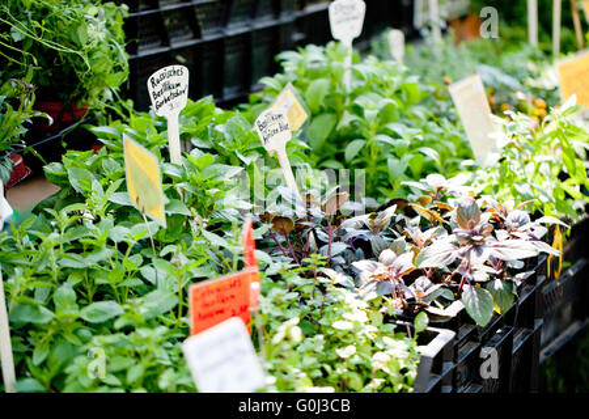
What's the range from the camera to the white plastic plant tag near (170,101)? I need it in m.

1.475 m

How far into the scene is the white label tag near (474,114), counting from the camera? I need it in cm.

186.2 cm

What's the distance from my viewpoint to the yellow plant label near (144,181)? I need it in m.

1.299 m

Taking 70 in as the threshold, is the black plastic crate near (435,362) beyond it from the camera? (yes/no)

no

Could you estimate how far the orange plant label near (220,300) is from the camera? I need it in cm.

121.9 cm

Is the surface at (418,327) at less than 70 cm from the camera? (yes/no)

no

